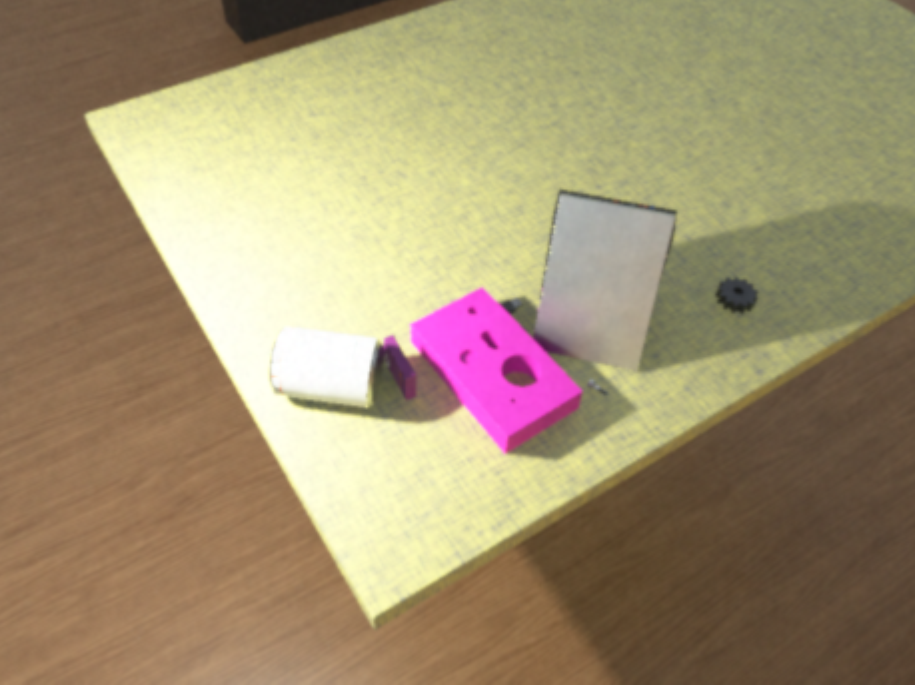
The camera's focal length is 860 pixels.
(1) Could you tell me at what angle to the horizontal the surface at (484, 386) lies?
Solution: 0 degrees
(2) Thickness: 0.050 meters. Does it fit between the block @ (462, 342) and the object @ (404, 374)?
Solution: Nope
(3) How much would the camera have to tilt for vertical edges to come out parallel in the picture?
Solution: 52 degrees
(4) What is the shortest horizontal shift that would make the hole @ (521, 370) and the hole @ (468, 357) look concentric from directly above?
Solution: 0.060 meters
